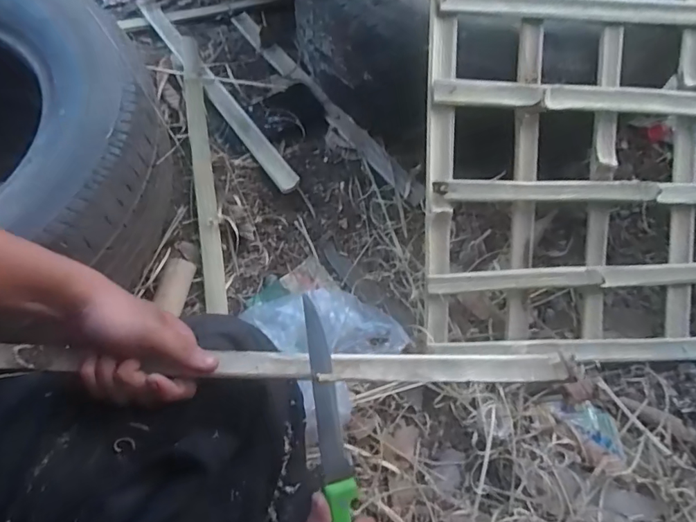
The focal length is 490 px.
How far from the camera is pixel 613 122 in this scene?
59.2 centimetres

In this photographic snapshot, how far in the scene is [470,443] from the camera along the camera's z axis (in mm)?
577

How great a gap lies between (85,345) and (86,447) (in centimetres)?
7.6

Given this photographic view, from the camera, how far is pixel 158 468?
1.118ft

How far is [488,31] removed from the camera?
1.946 ft

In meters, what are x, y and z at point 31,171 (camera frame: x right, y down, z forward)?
(-0.318, -0.090, 0.467)

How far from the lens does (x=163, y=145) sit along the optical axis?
0.59 m

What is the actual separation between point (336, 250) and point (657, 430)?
1.422 feet

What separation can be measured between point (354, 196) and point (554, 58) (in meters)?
0.30

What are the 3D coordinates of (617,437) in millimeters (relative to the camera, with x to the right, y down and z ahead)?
(303, 200, 582)

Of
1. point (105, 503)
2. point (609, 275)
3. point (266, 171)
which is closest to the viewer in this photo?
point (105, 503)

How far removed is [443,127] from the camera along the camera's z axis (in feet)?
1.86

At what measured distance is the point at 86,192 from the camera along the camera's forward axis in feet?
1.50

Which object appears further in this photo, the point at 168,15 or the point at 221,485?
the point at 168,15

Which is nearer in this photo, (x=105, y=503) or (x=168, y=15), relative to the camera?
(x=105, y=503)

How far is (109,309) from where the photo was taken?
345mm

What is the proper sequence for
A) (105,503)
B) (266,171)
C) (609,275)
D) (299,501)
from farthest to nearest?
(266,171)
(609,275)
(299,501)
(105,503)

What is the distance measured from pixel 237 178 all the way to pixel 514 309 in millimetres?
417

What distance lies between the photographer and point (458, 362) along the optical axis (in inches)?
14.40

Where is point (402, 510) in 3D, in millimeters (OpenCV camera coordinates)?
(57, 263, 523)

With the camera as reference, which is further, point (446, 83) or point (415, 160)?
point (415, 160)

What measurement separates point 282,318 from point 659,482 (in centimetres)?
44.9

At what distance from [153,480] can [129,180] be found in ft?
0.99
